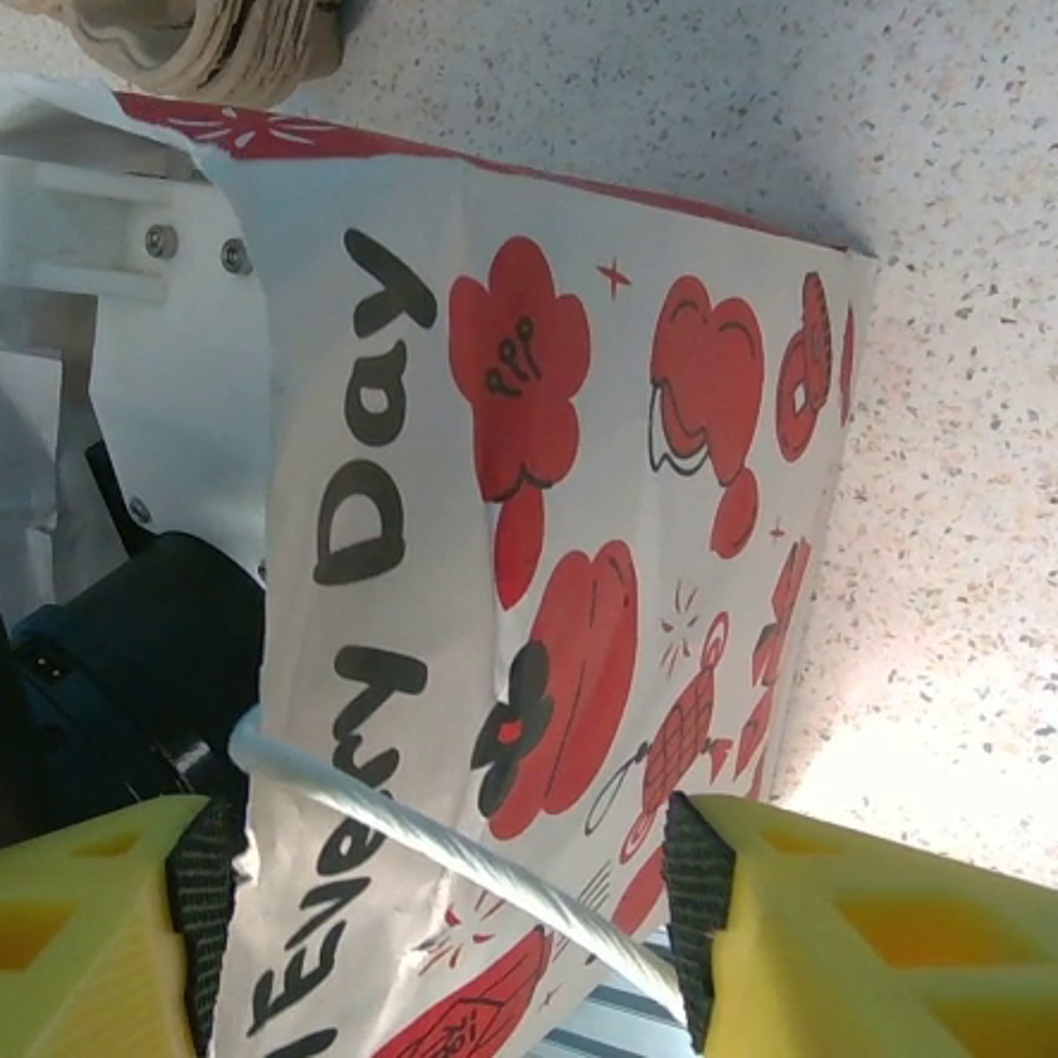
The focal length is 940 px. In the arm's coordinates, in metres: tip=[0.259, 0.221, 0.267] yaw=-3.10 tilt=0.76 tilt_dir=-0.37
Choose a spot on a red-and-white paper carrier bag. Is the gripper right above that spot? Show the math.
Red-and-white paper carrier bag: at (540, 431)
Where the gripper would land: (999, 485)
Gap right in the image ≈ -0.030 m
Gap up in the image ≈ 0.033 m
Image right, in the arm's axes = (cos(yaw), sin(yaw)) = (cos(-3.10), sin(-3.10)) = (-0.999, -0.042)
Image up, in the arm's axes = (-sin(yaw), cos(yaw)) = (0.042, -0.999)
Move = gap right × image right + gap up × image up = -0.030 × (-0.999, -0.042) + 0.033 × (0.042, -0.999) = (0.031, -0.032) m
Target = tip + move = (0.259, 0.221) + (0.031, -0.032) = (0.290, 0.189) m
Distance to move = √(0.031² + (-0.032)²) = 0.045 m
Lined up (within 0.02 m)? 0.045 ≥ 0.02, so no
